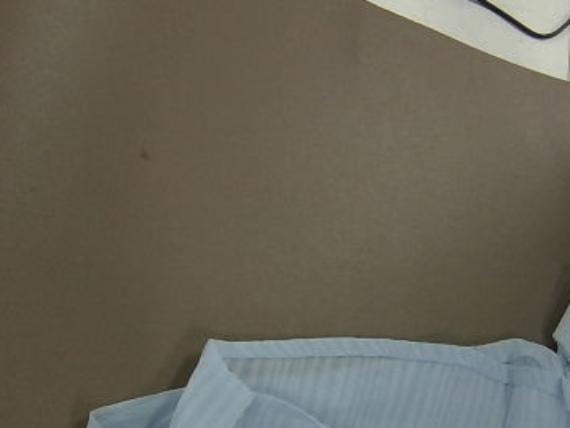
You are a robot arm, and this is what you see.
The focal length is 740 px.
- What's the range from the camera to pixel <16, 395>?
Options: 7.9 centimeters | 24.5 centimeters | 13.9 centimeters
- 24.5 centimeters
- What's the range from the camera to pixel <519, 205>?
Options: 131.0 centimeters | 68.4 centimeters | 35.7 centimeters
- 35.7 centimeters
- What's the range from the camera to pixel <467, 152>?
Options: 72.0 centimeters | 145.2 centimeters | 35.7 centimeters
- 35.7 centimeters
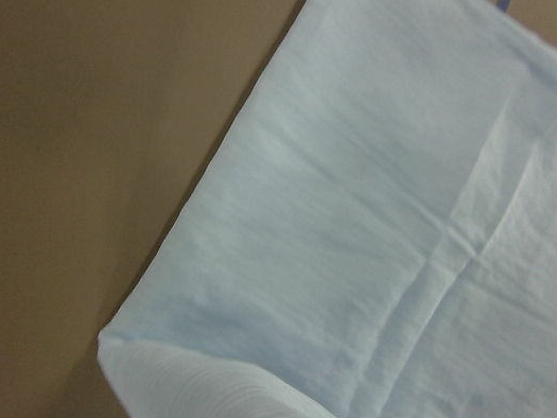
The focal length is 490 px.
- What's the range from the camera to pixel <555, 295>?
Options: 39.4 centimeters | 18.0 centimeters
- 39.4 centimeters
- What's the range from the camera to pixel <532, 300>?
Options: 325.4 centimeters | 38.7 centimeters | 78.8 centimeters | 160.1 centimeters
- 38.7 centimeters
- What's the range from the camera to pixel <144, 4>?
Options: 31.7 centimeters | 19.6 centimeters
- 31.7 centimeters
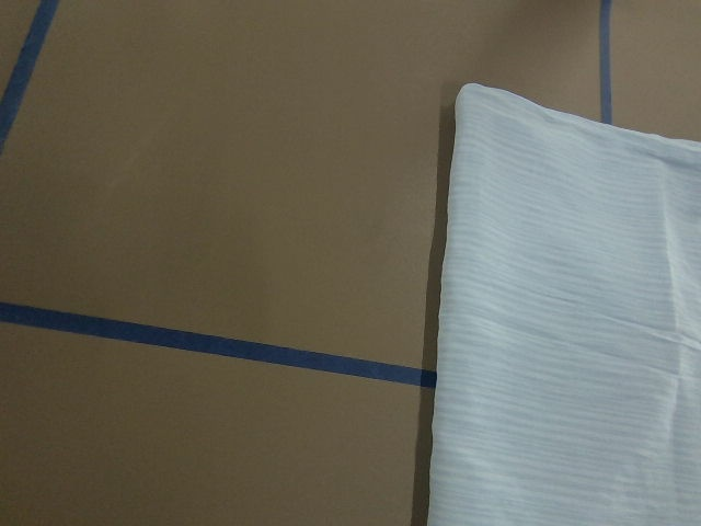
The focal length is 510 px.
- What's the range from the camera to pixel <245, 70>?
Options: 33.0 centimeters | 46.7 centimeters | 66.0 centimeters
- 33.0 centimeters
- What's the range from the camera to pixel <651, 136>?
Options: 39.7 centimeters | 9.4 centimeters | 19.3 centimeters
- 39.7 centimeters
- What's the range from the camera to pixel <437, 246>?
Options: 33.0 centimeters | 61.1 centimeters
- 33.0 centimeters
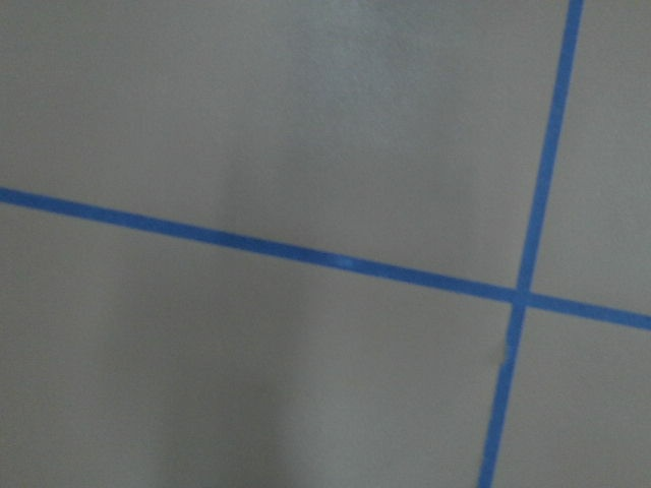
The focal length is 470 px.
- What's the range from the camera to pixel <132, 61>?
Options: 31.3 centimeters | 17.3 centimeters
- 31.3 centimeters
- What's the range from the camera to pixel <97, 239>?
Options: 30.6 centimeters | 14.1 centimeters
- 30.6 centimeters
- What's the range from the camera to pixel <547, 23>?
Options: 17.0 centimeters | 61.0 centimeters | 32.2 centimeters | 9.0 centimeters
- 32.2 centimeters
